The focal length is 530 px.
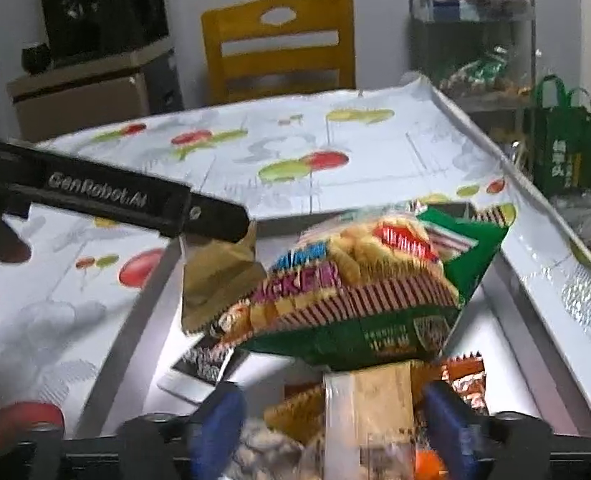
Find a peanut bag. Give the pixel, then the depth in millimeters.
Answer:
(261, 455), 190 millimeters

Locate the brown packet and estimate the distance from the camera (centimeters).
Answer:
(216, 275), 28.9 centimeters

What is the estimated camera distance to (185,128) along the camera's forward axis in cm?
72.6

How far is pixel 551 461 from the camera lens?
0.259ft

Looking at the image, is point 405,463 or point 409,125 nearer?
point 405,463

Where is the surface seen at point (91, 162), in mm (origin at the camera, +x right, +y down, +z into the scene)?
(-72, -27, 177)

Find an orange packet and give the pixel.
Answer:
[460, 375]

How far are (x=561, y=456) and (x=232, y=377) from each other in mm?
195

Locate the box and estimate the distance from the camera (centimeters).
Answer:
(132, 333), 25.5 centimeters

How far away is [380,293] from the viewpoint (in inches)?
7.46

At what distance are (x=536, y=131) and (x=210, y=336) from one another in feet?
4.899

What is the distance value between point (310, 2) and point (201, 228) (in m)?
1.300

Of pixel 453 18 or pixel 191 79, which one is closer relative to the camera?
pixel 453 18

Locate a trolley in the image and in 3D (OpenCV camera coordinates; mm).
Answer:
(467, 45), at (484, -564, 1415)

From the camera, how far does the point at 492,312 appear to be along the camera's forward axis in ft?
0.863

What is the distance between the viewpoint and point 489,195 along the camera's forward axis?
390 mm

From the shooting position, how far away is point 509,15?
124.4 cm

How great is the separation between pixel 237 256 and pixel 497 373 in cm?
14.6

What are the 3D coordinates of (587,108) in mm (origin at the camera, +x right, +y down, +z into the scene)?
(892, -418, 1449)

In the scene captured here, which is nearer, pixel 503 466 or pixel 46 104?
pixel 503 466

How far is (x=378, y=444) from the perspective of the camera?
143 mm

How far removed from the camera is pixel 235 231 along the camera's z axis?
23.8 centimetres

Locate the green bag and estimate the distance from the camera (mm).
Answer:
(359,281), 195 mm
